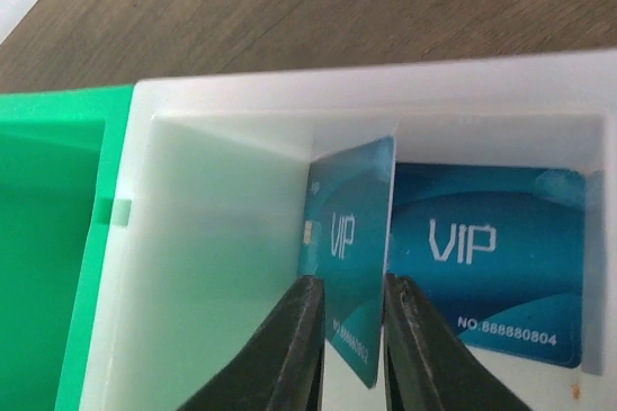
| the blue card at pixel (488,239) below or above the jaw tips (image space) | above |
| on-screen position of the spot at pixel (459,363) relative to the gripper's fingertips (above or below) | below |
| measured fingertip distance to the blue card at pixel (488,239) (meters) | 0.055 |
